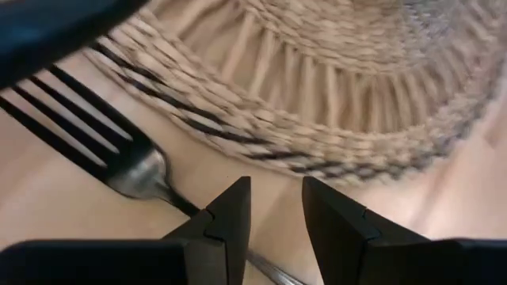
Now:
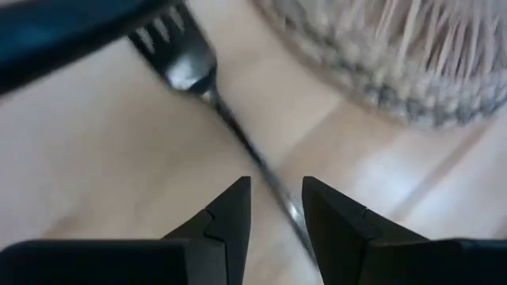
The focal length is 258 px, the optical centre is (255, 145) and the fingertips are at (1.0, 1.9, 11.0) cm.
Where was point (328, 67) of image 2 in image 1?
[262, 157]
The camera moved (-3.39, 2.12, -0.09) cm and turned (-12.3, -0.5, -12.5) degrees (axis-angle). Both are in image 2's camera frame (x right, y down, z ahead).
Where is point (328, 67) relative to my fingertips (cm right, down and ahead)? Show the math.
In image 1: (262, 157)
Lens distortion: small
Without the rotation = (262, 157) rotated by (12.3, 0.5, 12.5) degrees = (268, 103)
Shift in x = 268 - 328 = -60 px
Pixels from centre = 268 - 255 = 13 px
Depth = (focal length × move right - pixels from centre × move ahead) / shift = (258 × (-3.39) - 13 × (-0.09)) / (-60) = (-874.62 - (-1.17)) / (-60) = -873.45 / (-60) = 14.6 cm
Right of the camera = (x - centre x) × depth / focal length = (328 - 255) × 14.6 / 258 = 4.1 cm
Down from the camera = (y - centre y) × depth / focal length = (67 - 145) × 14.6 / 258 = -4.4 cm
From the fingertips = (right, down, depth) - fingertips = (4.1, -4.4, 14.6) - (1.0, 1.9, 11.0) = (3.1, -6.3, 3.6) cm
Between the fingers? no
